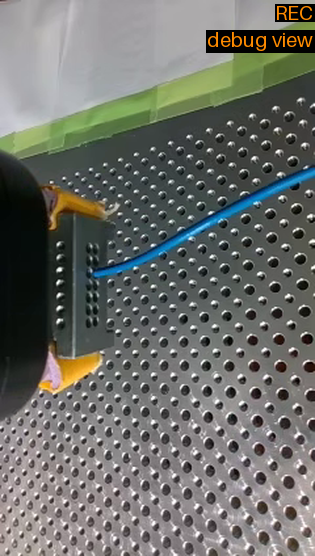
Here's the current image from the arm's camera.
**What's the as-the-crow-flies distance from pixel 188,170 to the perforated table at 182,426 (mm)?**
Roughly 230 mm in a straight line.

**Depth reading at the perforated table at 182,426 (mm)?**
It's 332 mm away.

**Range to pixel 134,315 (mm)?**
Somewhere near 378 mm.

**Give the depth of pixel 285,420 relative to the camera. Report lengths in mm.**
It's 294 mm away.

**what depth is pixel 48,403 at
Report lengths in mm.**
Approximately 419 mm.

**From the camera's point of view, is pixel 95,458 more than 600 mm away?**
No

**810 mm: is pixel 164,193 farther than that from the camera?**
No

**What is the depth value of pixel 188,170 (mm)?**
Close to 370 mm.

